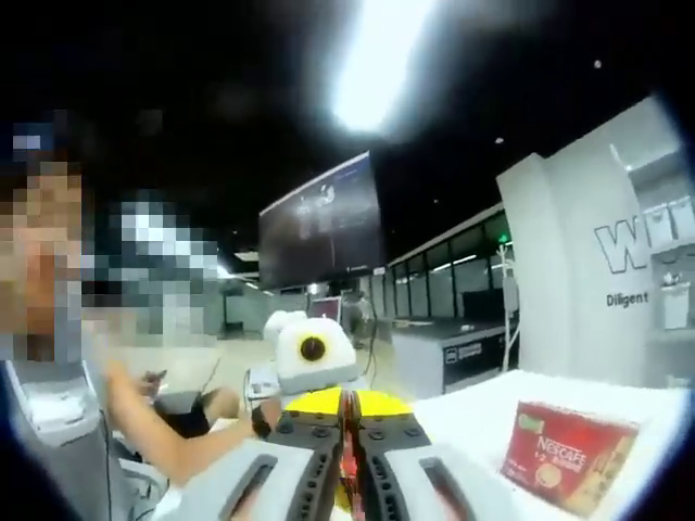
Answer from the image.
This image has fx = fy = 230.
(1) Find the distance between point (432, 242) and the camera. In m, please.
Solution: 4.61m
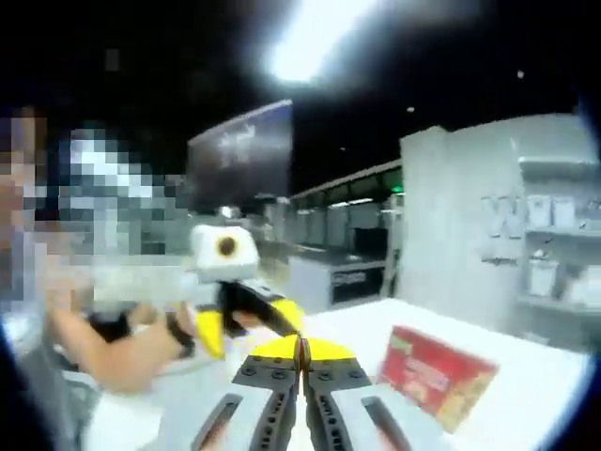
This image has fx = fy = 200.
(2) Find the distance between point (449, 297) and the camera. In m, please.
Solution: 1.93m
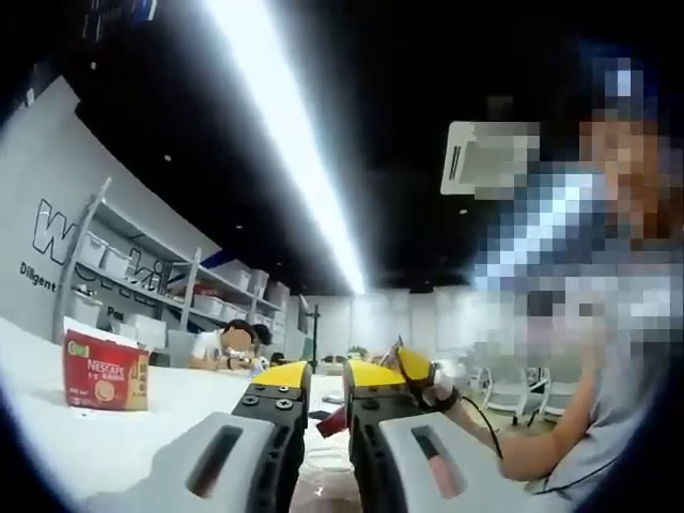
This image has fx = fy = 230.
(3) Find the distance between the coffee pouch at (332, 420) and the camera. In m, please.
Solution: 0.13m
